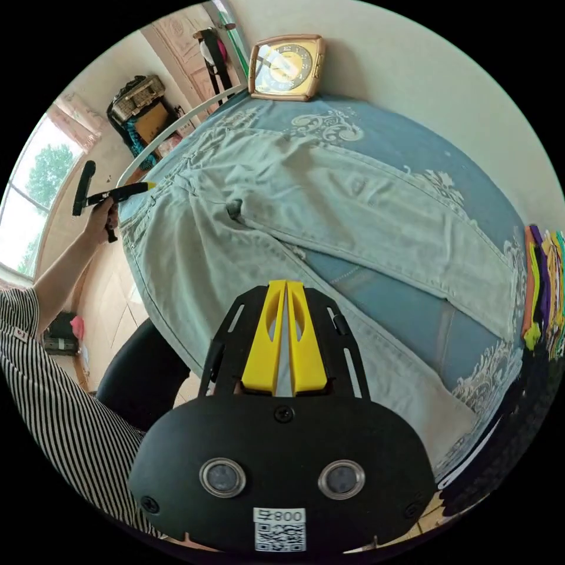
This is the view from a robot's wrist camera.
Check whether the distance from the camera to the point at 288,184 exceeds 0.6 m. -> no
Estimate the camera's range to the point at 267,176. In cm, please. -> 31.4 cm
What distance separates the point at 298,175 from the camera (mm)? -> 311 mm
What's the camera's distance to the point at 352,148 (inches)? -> 12.5 in
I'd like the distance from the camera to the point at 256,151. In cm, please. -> 34.2 cm
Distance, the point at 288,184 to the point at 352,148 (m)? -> 0.224 m
